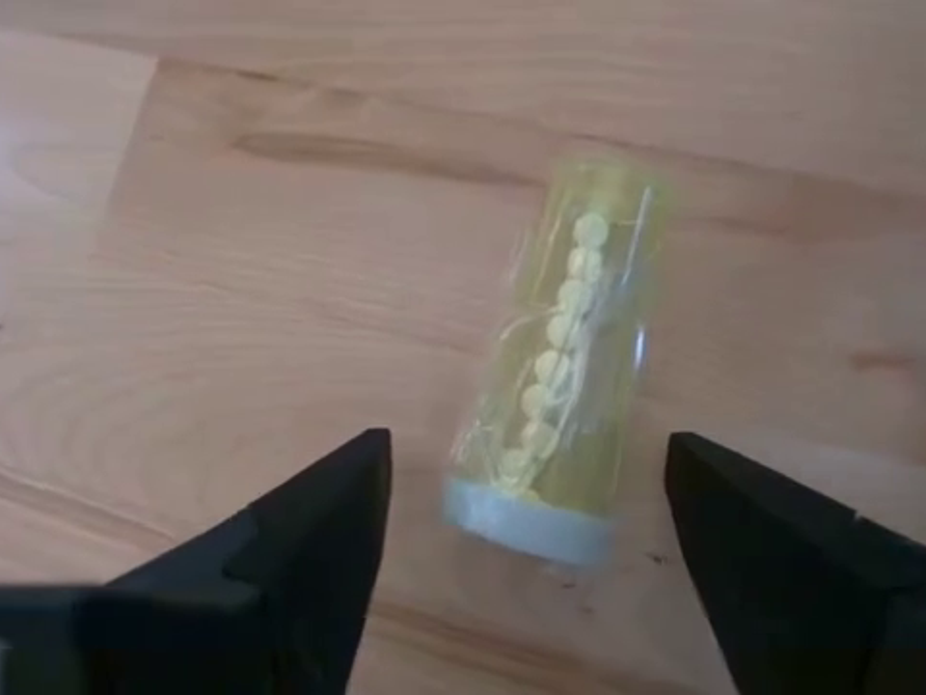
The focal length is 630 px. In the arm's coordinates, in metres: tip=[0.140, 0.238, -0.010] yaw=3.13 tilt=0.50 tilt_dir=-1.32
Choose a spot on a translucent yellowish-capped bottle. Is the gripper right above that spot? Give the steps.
Translucent yellowish-capped bottle: pixel (539, 444)
Where the gripper would land: (534, 451)
Error right in the image ≈ 0.001 m
Error up in the image ≈ 0.001 m
Image right, in the arm's axes = (cos(yaw), sin(yaw)) = (cos(3.13), sin(3.13)) = (-1.000, 0.012)
Image up, in the arm's axes = (-sin(yaw), cos(yaw)) = (-0.012, -1.000)
Move = error right × image right + error up × image up = 0.001 × (-1.000, 0.012) + 0.001 × (-0.012, -1.000) = (-0.001, -0.001) m
New position = tip + move = (0.140, 0.238) + (-0.001, -0.001) = (0.139, 0.237) m
Length of the move = √((-0.001)² + (-0.001)²) = 0.001 m
Lined up (within 0.02 m)? 0.001 < 0.02, so yes
